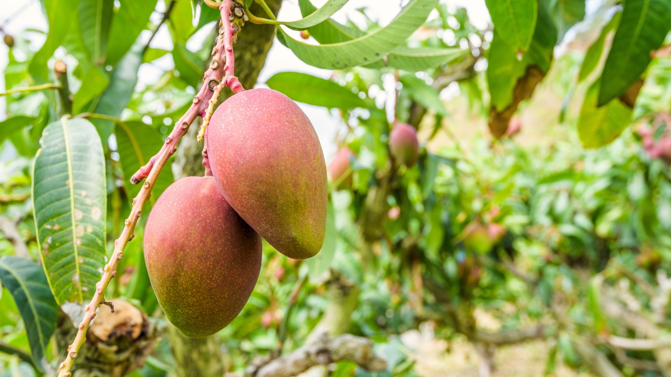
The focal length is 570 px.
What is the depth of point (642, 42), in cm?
58.4
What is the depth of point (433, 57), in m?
0.515
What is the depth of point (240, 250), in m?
0.374
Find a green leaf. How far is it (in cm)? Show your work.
Position in the image: (71, 207)
Edges: (68, 120), (74, 301)
Span in the image = sqrt((74 - 68)**2 + (301 - 120)**2) = 181 px
True span ~ 13.7 cm
Depth = focal length * true span / span in the image = 570 * 13.7 / 181 = 43.1 cm
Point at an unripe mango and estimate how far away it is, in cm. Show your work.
Position in the image: (271, 168)
Edges: (238, 93), (309, 257)
Span in the image = sqrt((309 - 238)**2 + (257 - 93)**2) = 179 px
True span ~ 10.9 cm
Depth = focal length * true span / span in the image = 570 * 10.9 / 179 = 34.7 cm
